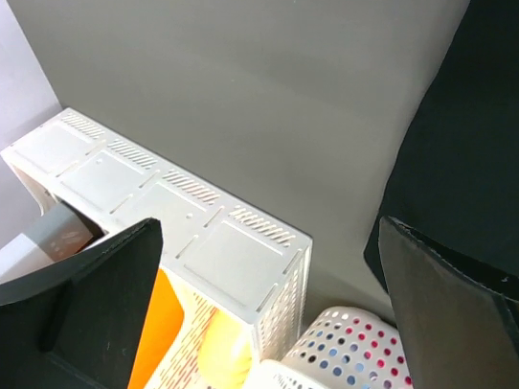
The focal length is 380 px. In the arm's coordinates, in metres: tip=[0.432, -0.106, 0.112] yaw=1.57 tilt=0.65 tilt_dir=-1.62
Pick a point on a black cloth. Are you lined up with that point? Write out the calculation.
Black cloth: at (477, 181)
Spot straight below the gripper: (373, 110)
Error right in the image ≈ 0.060 m
Error up in the image ≈ -0.016 m
Image right, in the arm's axes = (cos(yaw), sin(yaw)) = (cos(1.57), sin(1.57)) = (0.001, 1.000)
Image up, in the arm's axes = (-sin(yaw), cos(yaw)) = (-1.000, 0.001)
Move = error right * image right + error up * image up = 0.060 * (0.001, 1.000) + (-0.016) * (-1.000, 0.001) = (0.016, 0.060) m
Goal = tip + move = (0.432, -0.106) + (0.016, 0.060) = (0.448, -0.046) m
Length of the move = sqrt(0.016^2 + 0.060^2) = 0.062 m
Lined up (within 0.02 m)? 0.062 >= 0.02, so no
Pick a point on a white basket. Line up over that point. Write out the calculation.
White basket: at (348, 358)
Spot straight below the gripper: (373, 110)
Error right in the image ≈ 0.045 m, ignoring height (the point only appears left of the landing spot because of the viewpoint)
Error up in the image ≈ -0.196 m
Image right, in the arm's axes = (cos(yaw), sin(yaw)) = (cos(1.57), sin(1.57)) = (0.001, 1.000)
Image up, in the arm's axes = (-sin(yaw), cos(yaw)) = (-1.000, 0.001)
Move = error right * image right + error up * image up = 0.045 * (0.001, 1.000) + (-0.196) * (-1.000, 0.001) = (0.196, 0.045) m
Goal = tip + move = (0.432, -0.106) + (0.196, 0.045) = (0.628, -0.061) m
Length of the move = sqrt(0.196^2 + 0.045^2) = 0.201 m
Lined up before the move (within 0.02 m)? 0.201 >= 0.02, so no
